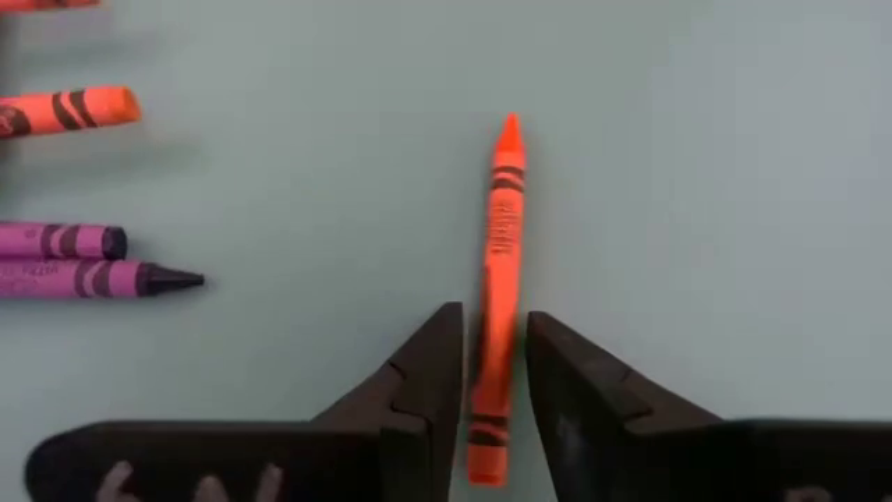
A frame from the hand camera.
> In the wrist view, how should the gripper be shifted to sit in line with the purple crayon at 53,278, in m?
0.09 left / 0.02 up
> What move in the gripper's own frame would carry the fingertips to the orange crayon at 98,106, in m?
0.08 left / 0.05 up / 0.00 forward
